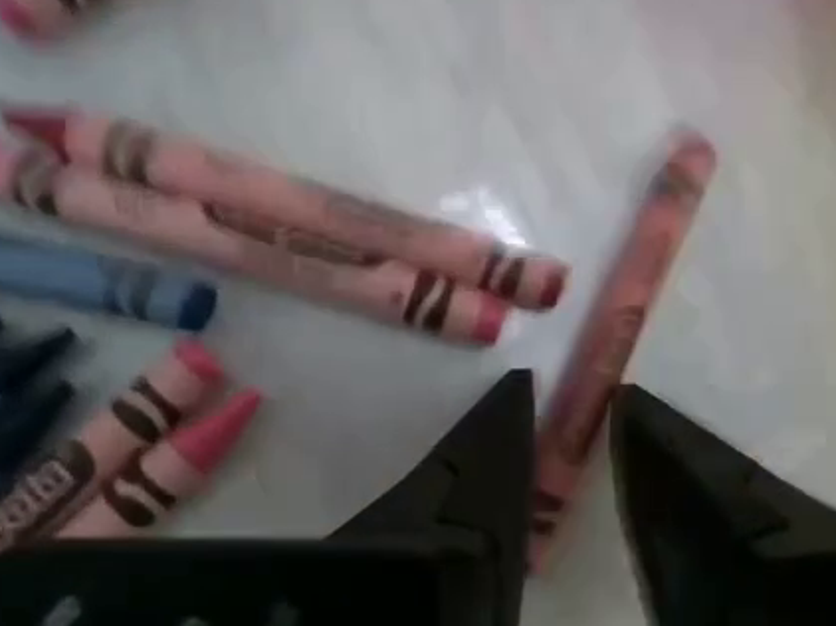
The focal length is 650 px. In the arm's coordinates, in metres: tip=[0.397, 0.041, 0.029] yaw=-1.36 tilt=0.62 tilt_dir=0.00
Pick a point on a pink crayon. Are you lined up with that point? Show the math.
Pink crayon: at (365, 284)
Spot straight below the gripper: (569, 411)
Gap right in the picture ≈ -0.036 m
Gap up in the picture ≈ 0.019 m
Picture right, in the arm's axes = (cos(yaw), sin(yaw)) = (cos(-1.36), sin(-1.36)) = (0.209, -0.978)
Picture up, in the arm's axes = (-sin(yaw), cos(yaw)) = (0.978, 0.209)
Move = gap right × picture right + gap up × picture up = -0.036 × (0.209, -0.978) + 0.019 × (0.978, 0.209) = (0.011, 0.039) m
Goal = tip + move = (0.397, 0.041) + (0.011, 0.039) = (0.408, 0.080) m
Distance to move = √(0.011² + 0.039²) = 0.041 m
Lined up (within 0.02 m)? 0.041 ≥ 0.02, so no
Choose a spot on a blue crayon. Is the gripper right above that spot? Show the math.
Blue crayon: at (80, 278)
Spot straight below the gripper: (569, 411)
Gap right in the picture ≈ -0.078 m
Gap up in the picture ≈ 0.018 m
Picture right, in the arm's axes = (cos(yaw), sin(yaw)) = (cos(-1.36), sin(-1.36)) = (0.209, -0.978)
Picture up, in the arm's axes = (-sin(yaw), cos(yaw)) = (0.978, 0.209)
Move = gap right × picture right + gap up × picture up = -0.078 × (0.209, -0.978) + 0.018 × (0.978, 0.209) = (0.001, 0.080) m
Goal = tip + move = (0.397, 0.041) + (0.001, 0.080) = (0.398, 0.121) m
Distance to move = √(0.001² + 0.080²) = 0.080 m
Lined up (within 0.02 m)? 0.080 ≥ 0.02, so no
